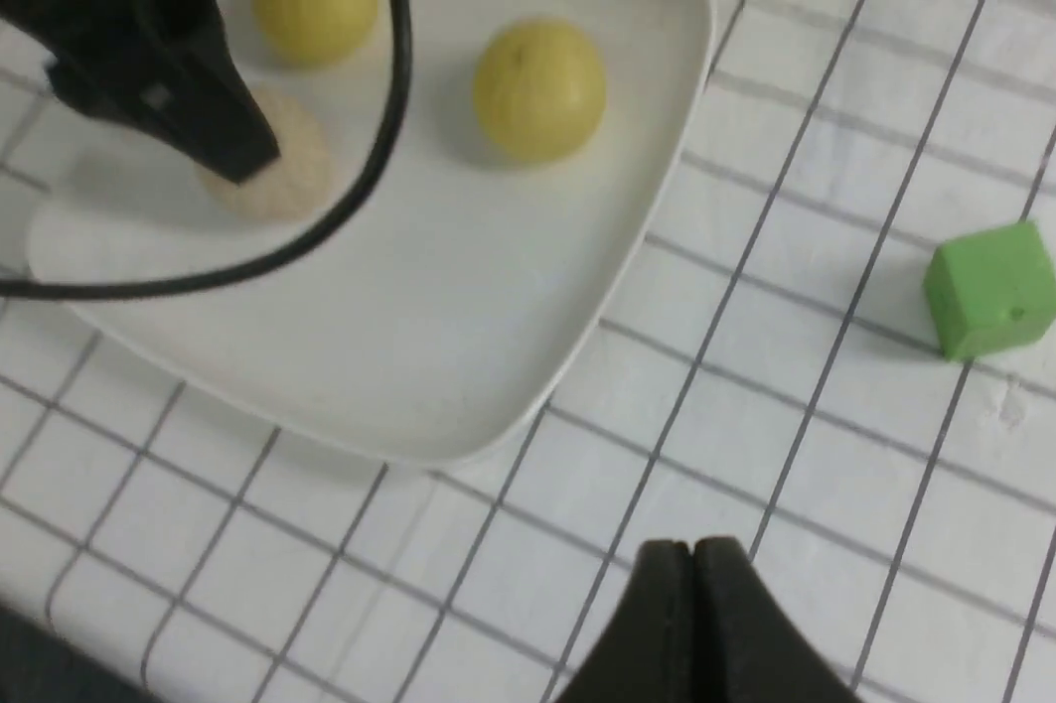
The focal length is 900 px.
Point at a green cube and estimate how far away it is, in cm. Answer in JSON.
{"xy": [991, 286], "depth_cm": 32.2}
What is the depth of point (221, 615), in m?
0.348
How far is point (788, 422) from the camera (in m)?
0.352
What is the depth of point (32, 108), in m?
0.438
